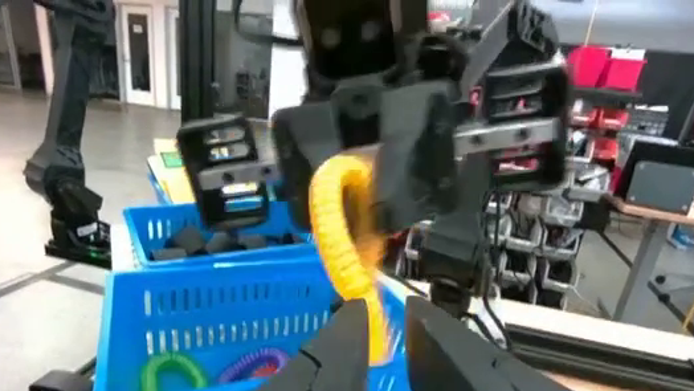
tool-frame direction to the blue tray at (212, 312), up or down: Down.
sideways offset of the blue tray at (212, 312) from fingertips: Left by 89 mm.
